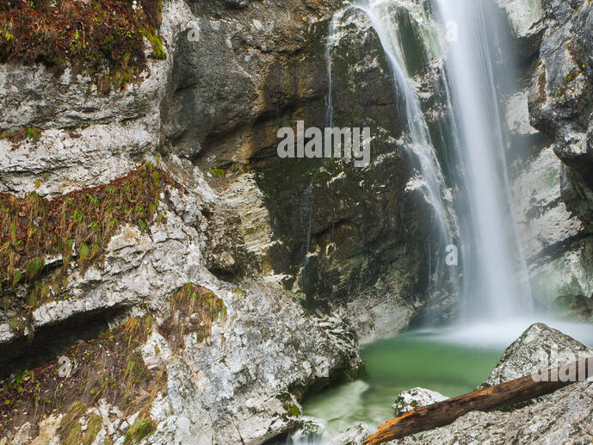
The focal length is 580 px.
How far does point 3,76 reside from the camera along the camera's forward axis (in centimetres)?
868

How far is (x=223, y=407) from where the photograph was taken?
8.59 m

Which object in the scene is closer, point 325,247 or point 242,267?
point 242,267

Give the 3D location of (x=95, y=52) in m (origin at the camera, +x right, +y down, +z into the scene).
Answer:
(-3.29, -2.80, 9.44)

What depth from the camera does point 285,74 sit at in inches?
532

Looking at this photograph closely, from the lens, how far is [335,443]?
7921 mm

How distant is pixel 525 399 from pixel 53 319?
20.9 ft

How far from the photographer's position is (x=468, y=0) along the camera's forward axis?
53.1 ft

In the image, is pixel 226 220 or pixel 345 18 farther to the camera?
pixel 345 18

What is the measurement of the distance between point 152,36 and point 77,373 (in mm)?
5753

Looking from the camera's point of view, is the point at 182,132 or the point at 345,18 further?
the point at 345,18

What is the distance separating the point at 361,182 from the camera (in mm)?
13998

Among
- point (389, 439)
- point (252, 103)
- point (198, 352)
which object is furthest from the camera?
point (252, 103)

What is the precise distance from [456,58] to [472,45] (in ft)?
2.71

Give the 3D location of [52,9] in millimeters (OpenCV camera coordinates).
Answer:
(-3910, -3424, 9214)

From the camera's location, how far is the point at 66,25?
30.4 feet

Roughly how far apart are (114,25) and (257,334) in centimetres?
571

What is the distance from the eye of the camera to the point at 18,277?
811 cm

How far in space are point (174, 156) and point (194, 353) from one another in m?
4.41

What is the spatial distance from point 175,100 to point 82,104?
2.91m

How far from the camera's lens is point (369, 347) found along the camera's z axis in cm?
1376

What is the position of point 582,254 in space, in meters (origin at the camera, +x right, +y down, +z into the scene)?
(7.13, 0.78, 14.09)

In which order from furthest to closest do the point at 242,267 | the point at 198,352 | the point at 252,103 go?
the point at 252,103 → the point at 242,267 → the point at 198,352
